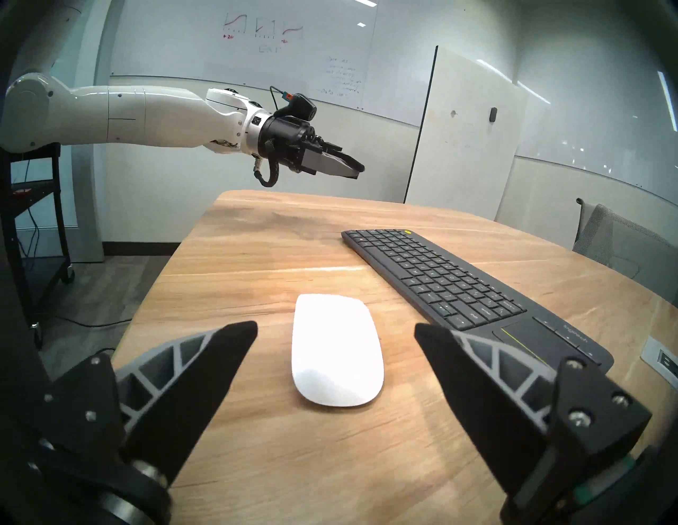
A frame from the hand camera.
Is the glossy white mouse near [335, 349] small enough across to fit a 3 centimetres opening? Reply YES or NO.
NO
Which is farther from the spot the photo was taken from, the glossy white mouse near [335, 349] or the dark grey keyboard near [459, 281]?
It would be the dark grey keyboard.
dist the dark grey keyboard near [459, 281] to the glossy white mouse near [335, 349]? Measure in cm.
The distance is about 18.4 centimetres.
